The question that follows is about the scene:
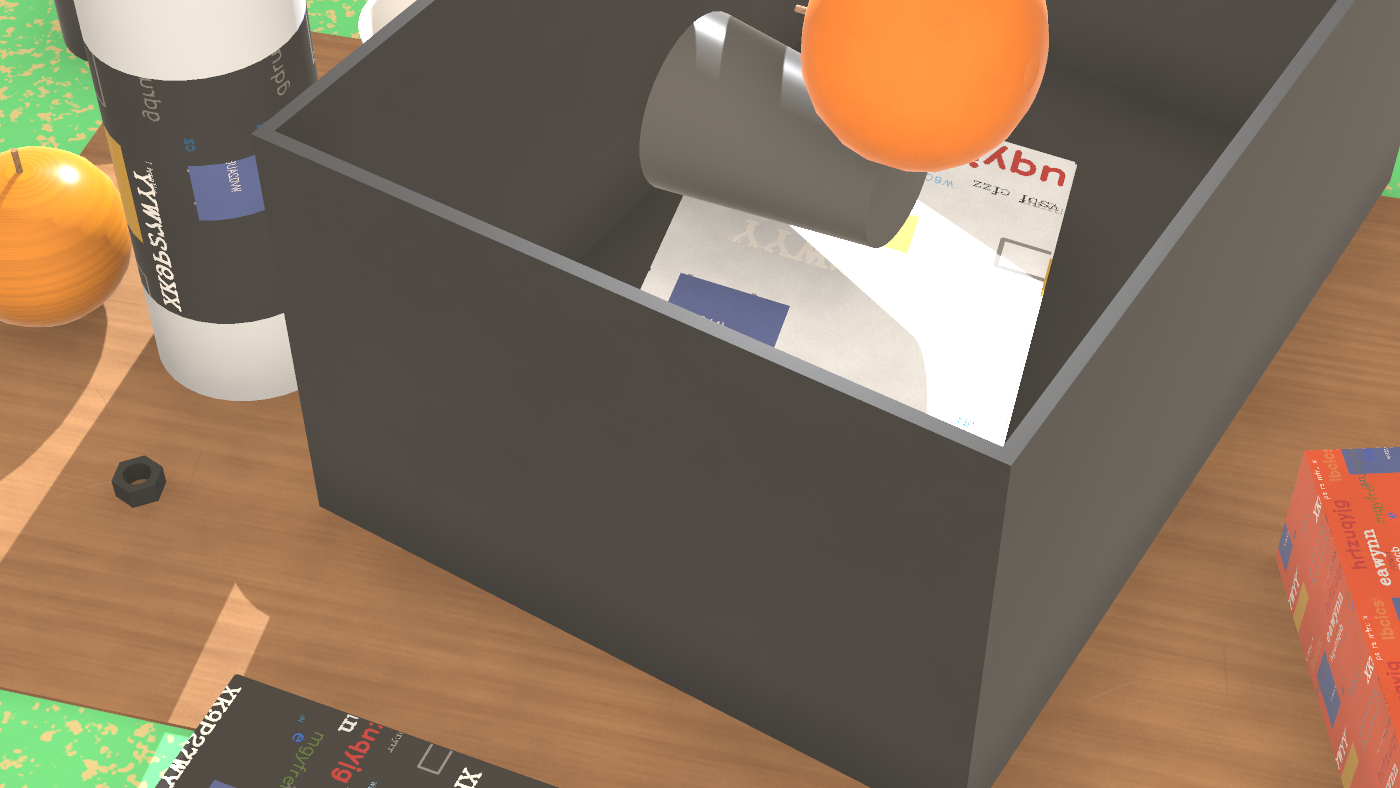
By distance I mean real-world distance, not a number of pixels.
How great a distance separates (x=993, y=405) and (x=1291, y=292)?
13.8 cm

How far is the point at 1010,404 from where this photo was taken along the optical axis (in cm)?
79.0

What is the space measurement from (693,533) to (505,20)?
0.206 m

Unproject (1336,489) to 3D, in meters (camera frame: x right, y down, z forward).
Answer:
(0.209, 0.031, 0.741)

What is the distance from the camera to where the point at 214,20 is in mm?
732

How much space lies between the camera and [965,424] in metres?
0.780

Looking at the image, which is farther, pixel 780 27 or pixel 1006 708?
pixel 780 27

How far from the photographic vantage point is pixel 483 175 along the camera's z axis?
813 mm

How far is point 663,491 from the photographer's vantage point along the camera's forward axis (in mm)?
689

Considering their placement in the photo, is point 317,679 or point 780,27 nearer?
point 317,679

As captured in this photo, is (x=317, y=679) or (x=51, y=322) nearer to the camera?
(x=317, y=679)

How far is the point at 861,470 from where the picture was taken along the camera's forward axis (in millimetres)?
630

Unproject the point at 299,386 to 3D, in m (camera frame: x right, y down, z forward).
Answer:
(-0.136, -0.003, 0.770)

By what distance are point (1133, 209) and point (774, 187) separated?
0.201 meters

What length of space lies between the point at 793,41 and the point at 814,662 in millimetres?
382

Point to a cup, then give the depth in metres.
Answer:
(762, 139), 0.786 metres

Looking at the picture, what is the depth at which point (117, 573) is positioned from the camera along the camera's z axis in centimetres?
79.2

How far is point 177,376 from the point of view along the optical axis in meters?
0.856
